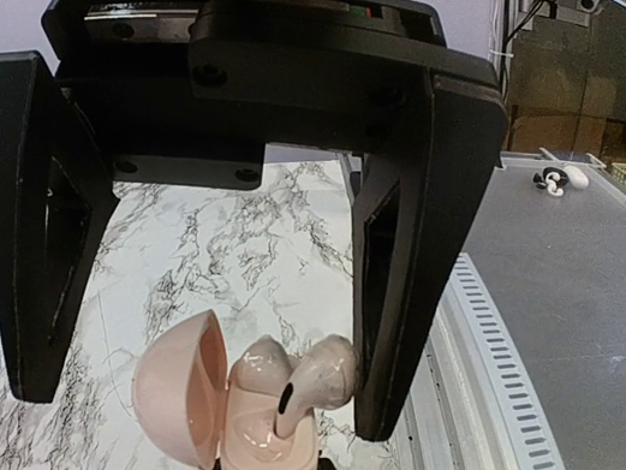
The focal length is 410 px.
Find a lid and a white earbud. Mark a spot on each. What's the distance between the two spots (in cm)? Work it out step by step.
Lid: at (179, 382), depth ≈ 7.4 cm
White earbud: at (323, 378), depth ≈ 8.0 cm
Difference in the image plane ≈ 2.8 cm
Depth difference = 8.0 - 7.4 = 0.6 cm
Distance = sqrt(difference in the image plane^2 + depth difference^2) = sqrt(2.8^2 + 0.6^2) = 2.9 cm
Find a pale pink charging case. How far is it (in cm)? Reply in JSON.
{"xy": [198, 420], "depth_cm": 7.3}
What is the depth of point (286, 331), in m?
0.355
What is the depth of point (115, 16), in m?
0.081
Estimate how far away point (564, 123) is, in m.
2.062
